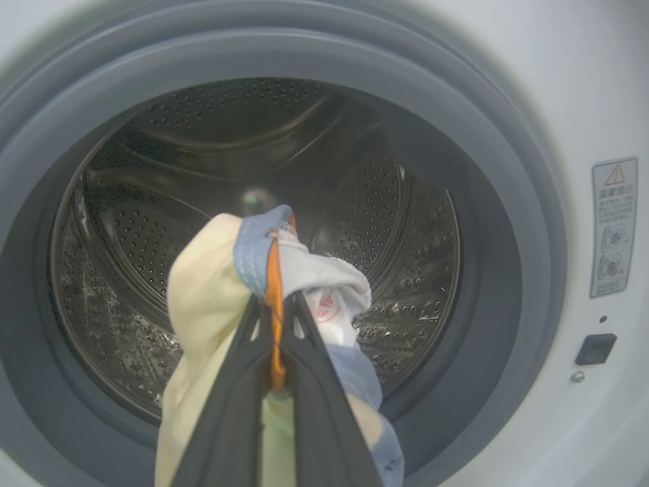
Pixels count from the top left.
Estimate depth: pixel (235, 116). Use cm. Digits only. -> 42.0
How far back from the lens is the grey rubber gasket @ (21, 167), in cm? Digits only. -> 11.7
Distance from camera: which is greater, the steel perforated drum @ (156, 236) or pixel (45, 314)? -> steel perforated drum @ (156, 236)
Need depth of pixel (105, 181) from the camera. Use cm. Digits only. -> 43.4
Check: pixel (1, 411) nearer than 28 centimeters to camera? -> yes
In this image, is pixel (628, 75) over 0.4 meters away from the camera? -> no
